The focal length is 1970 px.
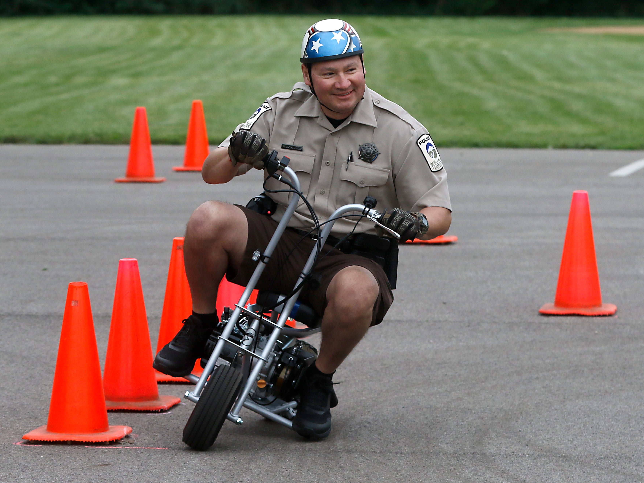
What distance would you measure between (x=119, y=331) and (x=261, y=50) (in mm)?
53304

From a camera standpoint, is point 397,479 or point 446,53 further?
point 446,53

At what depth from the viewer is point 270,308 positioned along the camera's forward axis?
27.5 ft

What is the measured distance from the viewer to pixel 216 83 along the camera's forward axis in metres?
46.3

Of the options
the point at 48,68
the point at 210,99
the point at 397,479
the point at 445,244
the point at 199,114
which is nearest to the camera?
the point at 397,479

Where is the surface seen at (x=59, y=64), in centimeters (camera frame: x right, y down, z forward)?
(-715, -482, 5382)

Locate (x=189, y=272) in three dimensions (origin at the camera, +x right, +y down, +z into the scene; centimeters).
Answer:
(-56, 13, 831)

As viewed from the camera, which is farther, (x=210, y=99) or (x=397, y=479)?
(x=210, y=99)

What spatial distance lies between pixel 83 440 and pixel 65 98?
3336 centimetres

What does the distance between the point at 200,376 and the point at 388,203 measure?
1.13 metres

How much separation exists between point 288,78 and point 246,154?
4042 cm

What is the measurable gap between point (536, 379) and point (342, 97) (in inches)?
88.2

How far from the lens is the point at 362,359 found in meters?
10.7

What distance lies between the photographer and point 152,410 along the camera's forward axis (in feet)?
29.2

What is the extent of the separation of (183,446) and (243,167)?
1426mm

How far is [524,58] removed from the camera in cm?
5659

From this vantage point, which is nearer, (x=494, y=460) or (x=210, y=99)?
(x=494, y=460)

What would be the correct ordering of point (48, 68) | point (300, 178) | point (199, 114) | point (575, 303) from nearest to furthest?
point (300, 178)
point (575, 303)
point (199, 114)
point (48, 68)

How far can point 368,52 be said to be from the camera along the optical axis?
60624mm

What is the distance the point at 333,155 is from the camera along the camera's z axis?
8578mm

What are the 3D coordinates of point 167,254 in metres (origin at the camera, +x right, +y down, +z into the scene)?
(-1.22, 0.10, 15.65)

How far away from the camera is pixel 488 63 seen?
54371 mm

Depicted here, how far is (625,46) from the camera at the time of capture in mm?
64430
